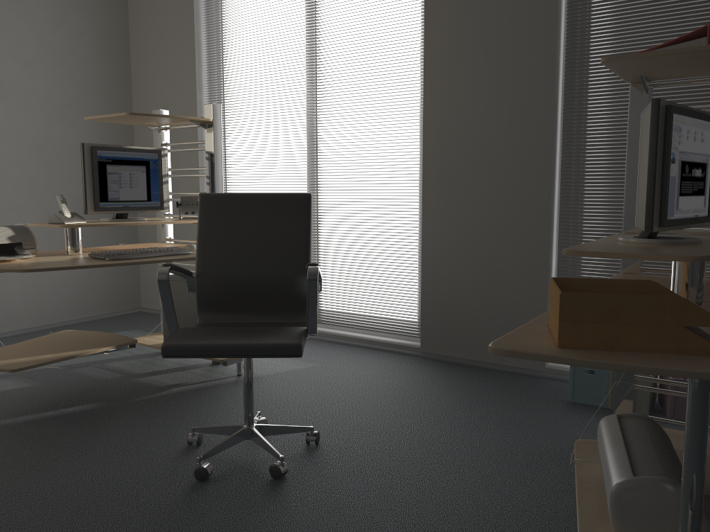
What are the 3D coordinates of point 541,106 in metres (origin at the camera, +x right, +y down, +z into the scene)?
(1.02, -0.88, 3.37)

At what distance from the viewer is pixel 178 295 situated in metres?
3.55

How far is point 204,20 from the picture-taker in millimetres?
4796

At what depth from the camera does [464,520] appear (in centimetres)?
198

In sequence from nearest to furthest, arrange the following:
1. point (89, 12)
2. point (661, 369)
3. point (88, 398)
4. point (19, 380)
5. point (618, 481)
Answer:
point (661, 369) → point (618, 481) → point (88, 398) → point (19, 380) → point (89, 12)

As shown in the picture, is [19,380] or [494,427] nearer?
[494,427]

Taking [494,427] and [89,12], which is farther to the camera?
[89,12]

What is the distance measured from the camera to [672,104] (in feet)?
5.85

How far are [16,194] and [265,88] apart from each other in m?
1.99

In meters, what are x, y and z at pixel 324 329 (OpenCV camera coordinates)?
(-0.23, 0.46, 4.49)

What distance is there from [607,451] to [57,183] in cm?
452

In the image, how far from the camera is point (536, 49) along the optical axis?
336cm

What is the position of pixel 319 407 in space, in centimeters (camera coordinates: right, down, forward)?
(-17, 69, 301)

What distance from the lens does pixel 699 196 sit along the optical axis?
6.50 ft

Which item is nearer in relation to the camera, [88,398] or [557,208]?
[88,398]

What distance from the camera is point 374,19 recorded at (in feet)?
13.1

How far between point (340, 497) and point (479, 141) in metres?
2.26

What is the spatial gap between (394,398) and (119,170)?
1935mm

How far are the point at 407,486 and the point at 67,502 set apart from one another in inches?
46.1

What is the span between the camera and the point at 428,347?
392 cm

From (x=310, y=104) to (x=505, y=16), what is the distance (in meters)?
1.55

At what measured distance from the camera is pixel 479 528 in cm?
193

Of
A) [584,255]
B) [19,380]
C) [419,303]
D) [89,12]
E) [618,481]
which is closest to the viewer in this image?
[618,481]
